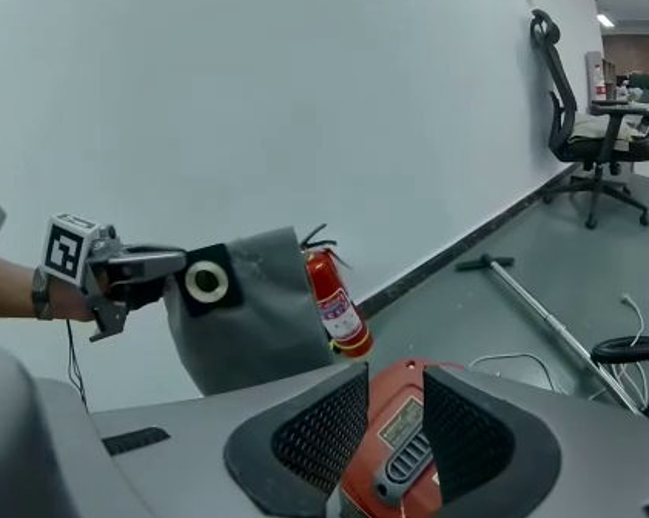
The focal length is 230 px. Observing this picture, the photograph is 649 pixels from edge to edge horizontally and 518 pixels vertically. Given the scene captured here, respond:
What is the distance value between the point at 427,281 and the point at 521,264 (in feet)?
1.46

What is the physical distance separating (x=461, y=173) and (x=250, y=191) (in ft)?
2.70

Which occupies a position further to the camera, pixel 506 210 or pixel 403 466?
pixel 506 210

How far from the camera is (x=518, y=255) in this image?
831mm

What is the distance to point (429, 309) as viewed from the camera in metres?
0.85

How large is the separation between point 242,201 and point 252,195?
3.1 cm

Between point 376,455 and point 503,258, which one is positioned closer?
point 376,455

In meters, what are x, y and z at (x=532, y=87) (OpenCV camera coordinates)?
(1.059, -0.963, 0.746)

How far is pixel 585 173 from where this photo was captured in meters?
0.86

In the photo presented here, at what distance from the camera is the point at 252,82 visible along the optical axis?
54.6cm

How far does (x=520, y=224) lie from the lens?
980mm

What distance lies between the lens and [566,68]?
2.440 feet

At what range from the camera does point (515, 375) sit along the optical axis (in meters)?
0.49

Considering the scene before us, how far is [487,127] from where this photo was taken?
0.78 metres

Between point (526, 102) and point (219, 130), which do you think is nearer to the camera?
point (219, 130)

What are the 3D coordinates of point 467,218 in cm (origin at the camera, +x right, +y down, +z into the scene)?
(66.3, -19.4, 94.4)

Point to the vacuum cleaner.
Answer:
[395,447]

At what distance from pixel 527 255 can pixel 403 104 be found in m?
0.86
